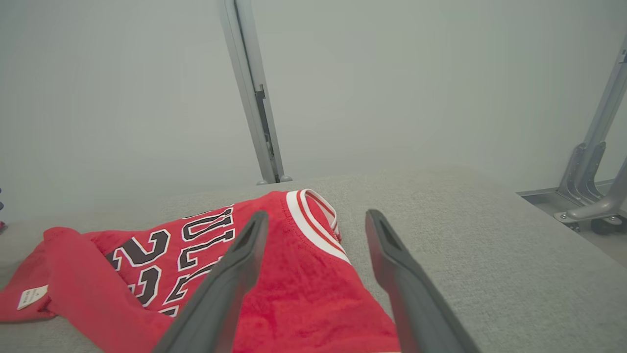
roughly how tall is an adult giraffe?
an adult giraffe is usually around 4.5 to 5.5 metres tall.

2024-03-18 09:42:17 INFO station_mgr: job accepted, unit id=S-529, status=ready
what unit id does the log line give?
the unit id is S-529.

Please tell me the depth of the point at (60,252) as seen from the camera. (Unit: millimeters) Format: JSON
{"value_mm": 235}

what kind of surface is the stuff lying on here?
it's lying on a plain grey surface with a slightly speckled look.

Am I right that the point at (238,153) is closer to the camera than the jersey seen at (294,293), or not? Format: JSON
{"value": false}

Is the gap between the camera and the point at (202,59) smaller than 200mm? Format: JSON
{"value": false}

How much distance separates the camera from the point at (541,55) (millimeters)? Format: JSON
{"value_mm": 585}

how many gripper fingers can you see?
there are two gripper fingers in view.

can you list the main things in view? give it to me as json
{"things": ["red clothing with black and white lettering", "grey surface", "pale wall or panel", "metal posts", "gripper fingers"]}

